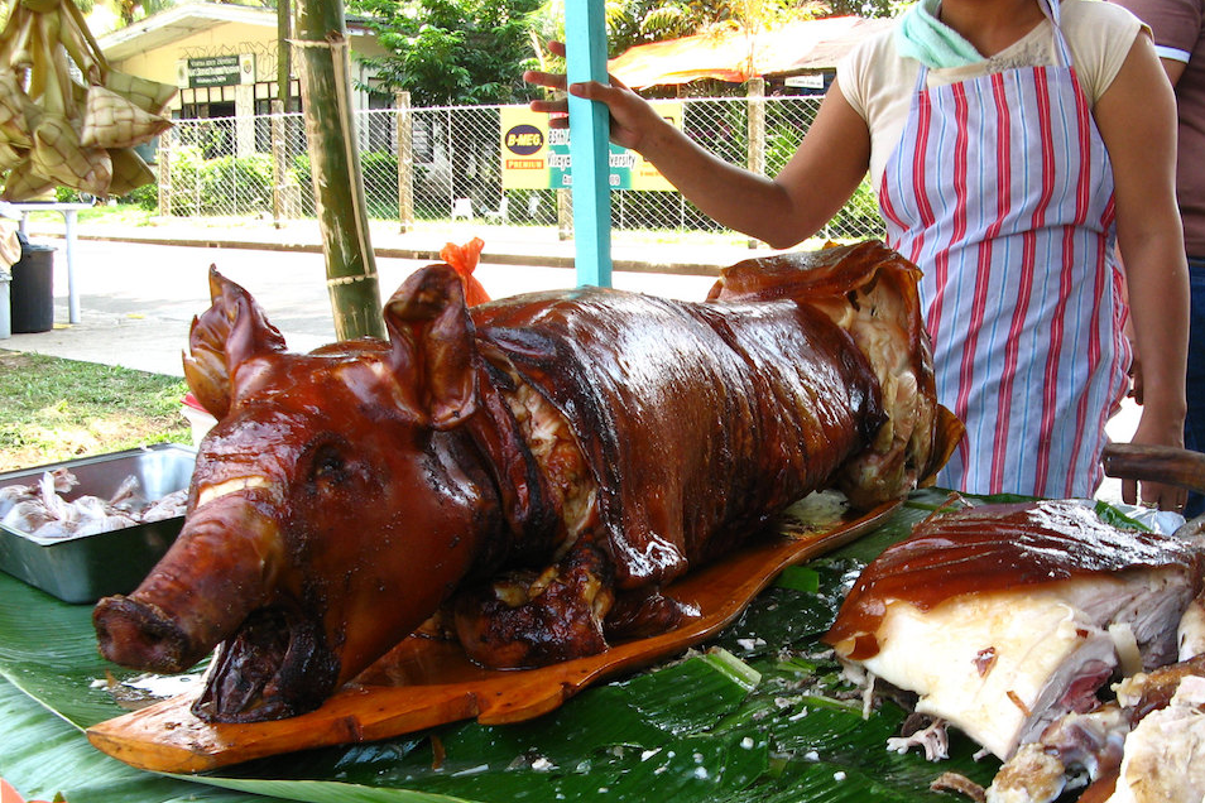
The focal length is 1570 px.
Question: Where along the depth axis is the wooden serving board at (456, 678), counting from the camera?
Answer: 4.8 feet.

